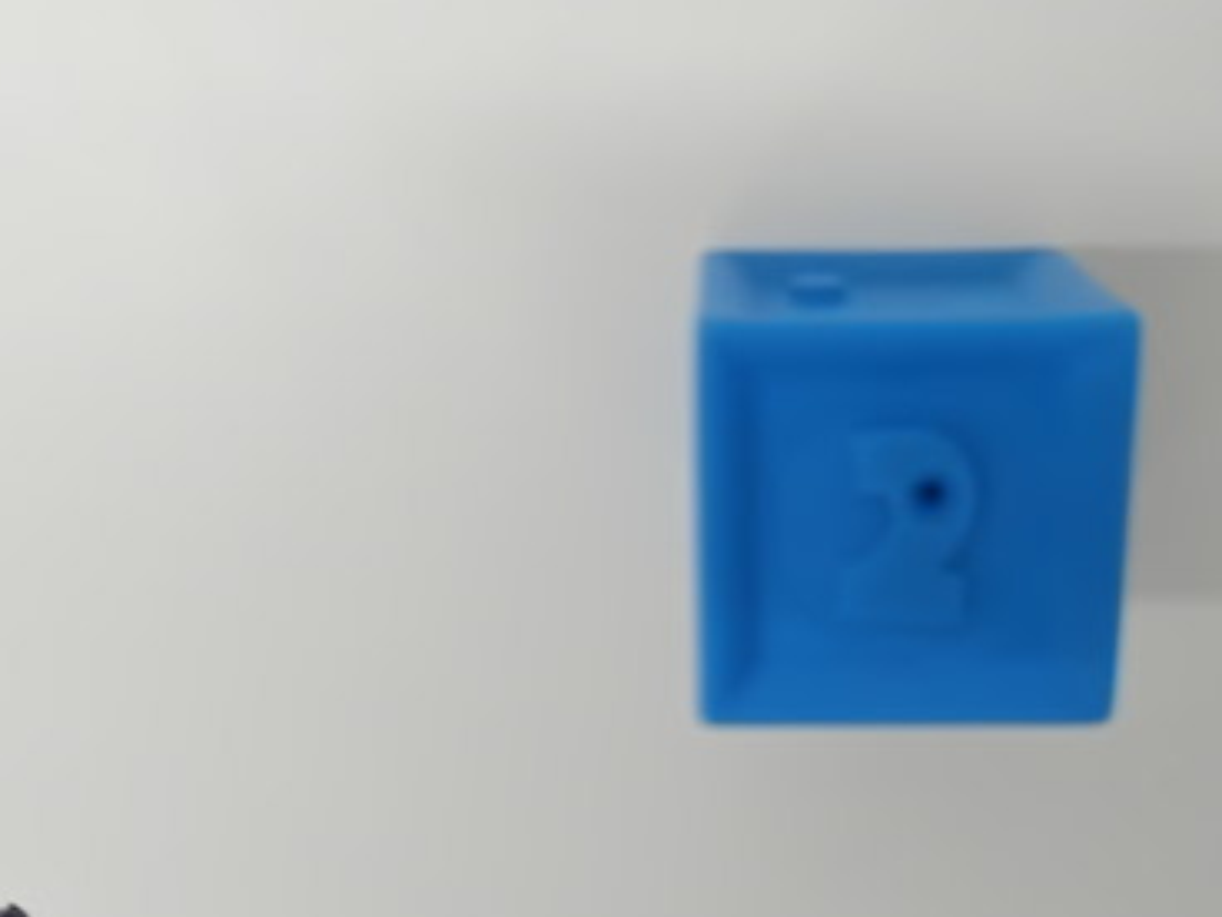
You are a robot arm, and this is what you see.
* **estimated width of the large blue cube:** 52 mm
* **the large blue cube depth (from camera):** 205 mm
